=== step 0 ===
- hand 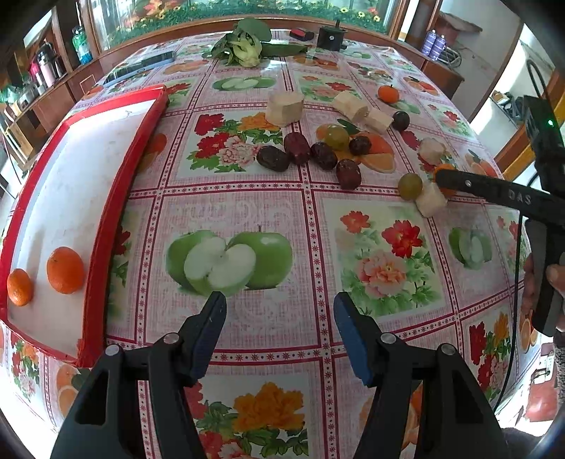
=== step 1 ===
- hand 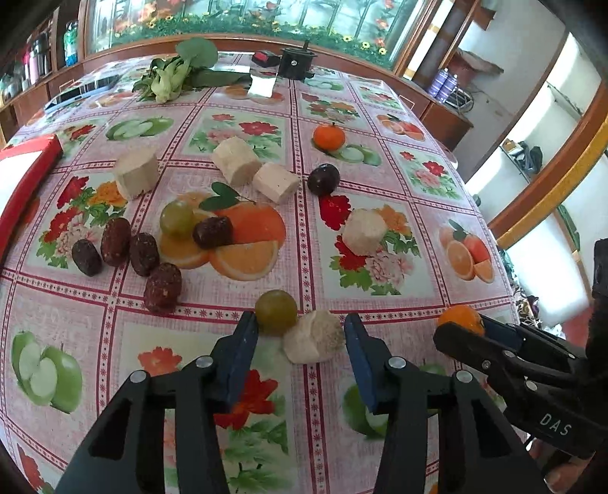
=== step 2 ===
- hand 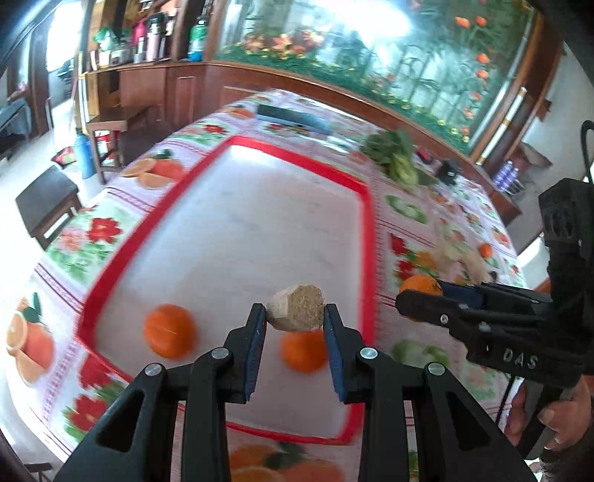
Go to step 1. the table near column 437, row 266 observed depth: 7.3 in
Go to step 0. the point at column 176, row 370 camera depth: 2.4 in
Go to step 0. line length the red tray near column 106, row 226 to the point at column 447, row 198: 12.4 in
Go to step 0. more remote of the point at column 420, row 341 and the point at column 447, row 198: The point at column 447, row 198
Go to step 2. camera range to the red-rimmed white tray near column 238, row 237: 8.3 in
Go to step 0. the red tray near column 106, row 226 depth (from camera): 4.6 in
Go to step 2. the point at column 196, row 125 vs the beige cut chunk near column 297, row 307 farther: The point at column 196, row 125
